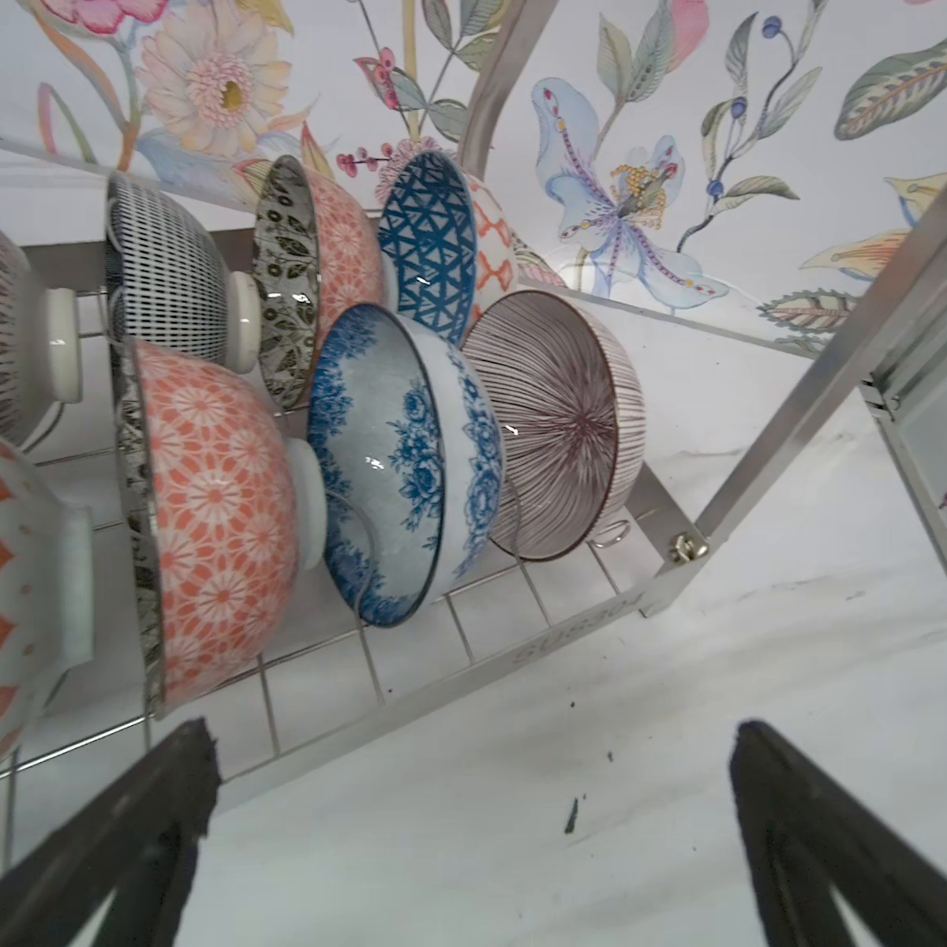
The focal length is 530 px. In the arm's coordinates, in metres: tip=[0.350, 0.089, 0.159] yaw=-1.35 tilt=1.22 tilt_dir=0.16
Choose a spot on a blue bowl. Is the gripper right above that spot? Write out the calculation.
Blue bowl: at (386, 406)
Where the gripper would land: (403, 870)
Offset right in the picture ≈ -0.025 m
Offset up in the picture ≈ 0.140 m
Picture right, in the arm's axes = (cos(yaw), sin(yaw)) = (cos(-1.35), sin(-1.35)) = (0.219, -0.976)
Picture up, in the arm's axes = (-sin(yaw), cos(yaw)) = (0.976, 0.219)
Move = offset right · picture right + offset up · picture up = -0.025 · (0.219, -0.976) + 0.140 · (0.976, 0.219) = (0.131, 0.055) m
Target = tip + move = (0.350, 0.089) + (0.131, 0.055) = (0.481, 0.144) m
Length of the move = √(0.131² + 0.055²) = 0.142 m
Lined up (within 0.02 m)? 0.142 ≥ 0.02, so no
